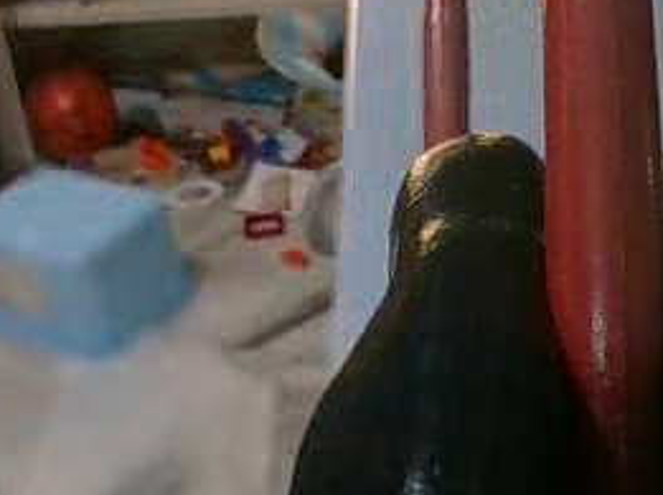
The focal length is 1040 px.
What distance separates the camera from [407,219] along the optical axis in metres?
0.081

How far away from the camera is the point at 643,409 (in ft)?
0.209

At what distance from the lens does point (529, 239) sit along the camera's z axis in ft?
0.235

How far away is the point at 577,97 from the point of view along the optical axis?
70 millimetres

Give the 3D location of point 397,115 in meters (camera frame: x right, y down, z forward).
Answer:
(0.033, -0.065, 0.508)

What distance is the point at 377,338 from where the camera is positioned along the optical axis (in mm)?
67

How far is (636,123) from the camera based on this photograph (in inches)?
2.71

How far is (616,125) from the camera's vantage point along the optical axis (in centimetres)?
6.9

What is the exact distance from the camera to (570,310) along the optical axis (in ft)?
0.217

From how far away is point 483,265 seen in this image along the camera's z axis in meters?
0.068
